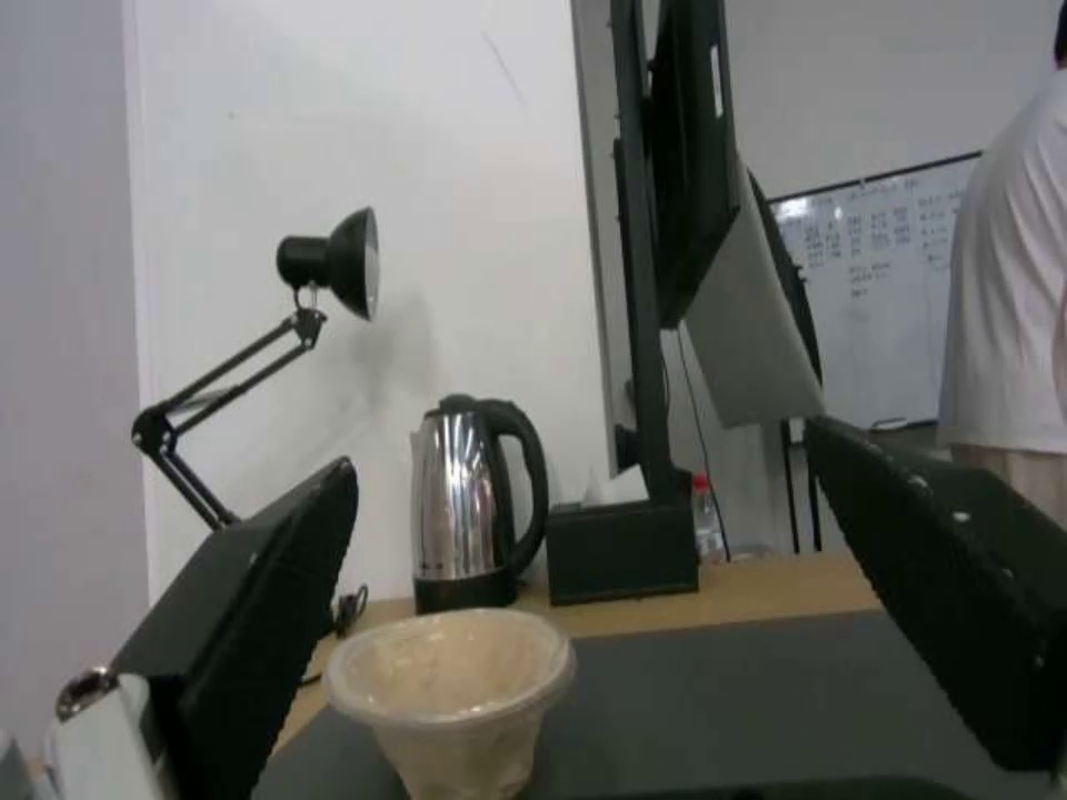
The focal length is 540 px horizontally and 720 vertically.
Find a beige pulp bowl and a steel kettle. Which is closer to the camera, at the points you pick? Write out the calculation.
Beige pulp bowl: pixel (450, 695), depth ≈ 42.1 cm
Steel kettle: pixel (474, 501), depth ≈ 76.3 cm
Compare the depths: 42.1 < 76.3
Answer: beige pulp bowl
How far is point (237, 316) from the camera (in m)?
0.989
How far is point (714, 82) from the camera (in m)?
0.819
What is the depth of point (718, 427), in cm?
289.8
